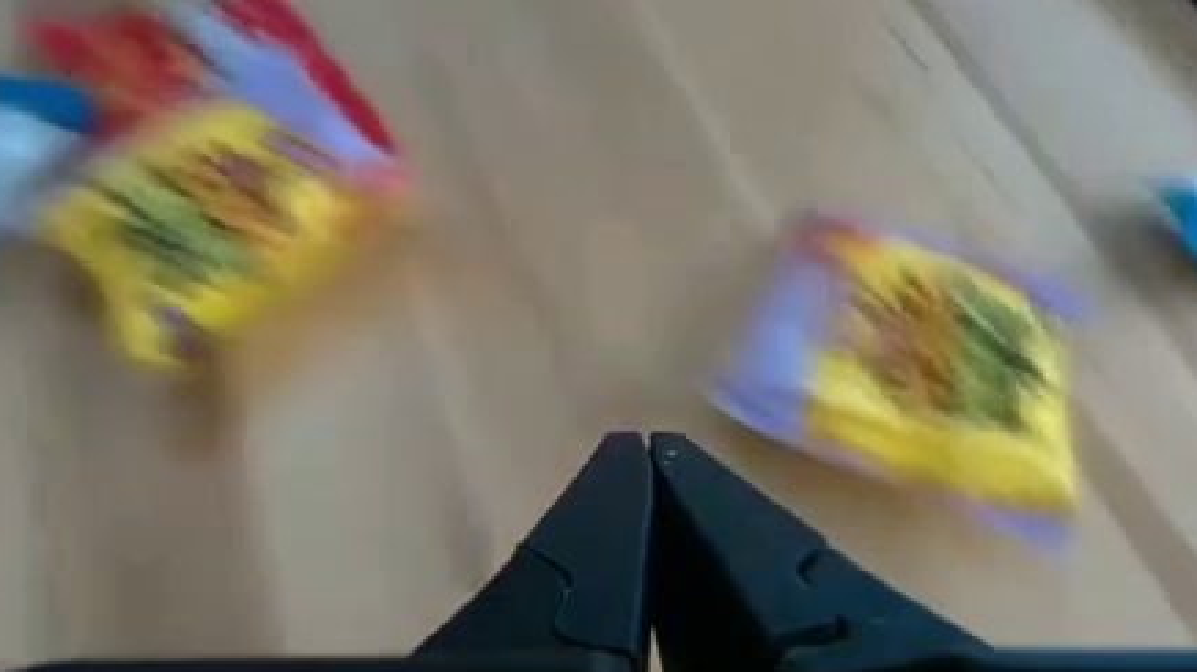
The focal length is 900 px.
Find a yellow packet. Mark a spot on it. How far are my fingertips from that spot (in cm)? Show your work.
Where the fingertips would meet: at (659, 471), depth ≈ 10.9 cm
Yellow packet: at (937, 363), depth ≈ 19.4 cm
Ahead = object depth - fingertip depth = 19.4 - 10.9 = 8.5 cm
Right of the fingertips ≈ 6.9 cm
Down from the fingertips ≈ -0.9 cm
Distance = √(ahead² + right² + down²) = √(8.5² + 6.9² + (-0.9)²) = 11.0 cm
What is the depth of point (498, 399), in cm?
20.3
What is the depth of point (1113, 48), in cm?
28.5
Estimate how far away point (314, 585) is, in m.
0.178
